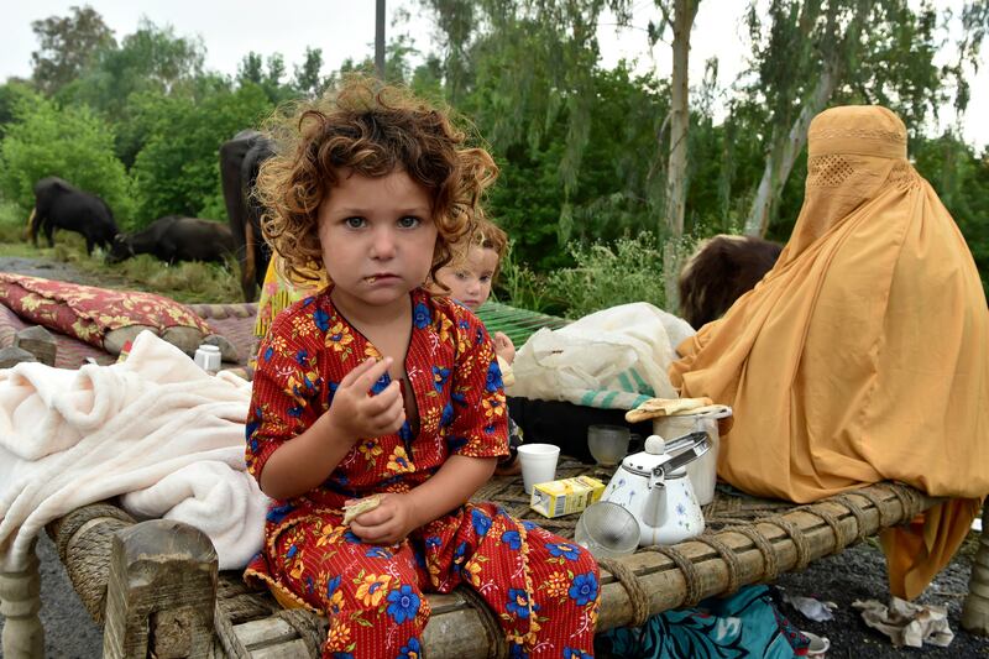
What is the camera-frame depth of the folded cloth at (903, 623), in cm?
292.2
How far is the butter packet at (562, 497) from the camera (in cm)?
240.4
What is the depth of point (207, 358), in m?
3.400
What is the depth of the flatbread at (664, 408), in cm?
248.6
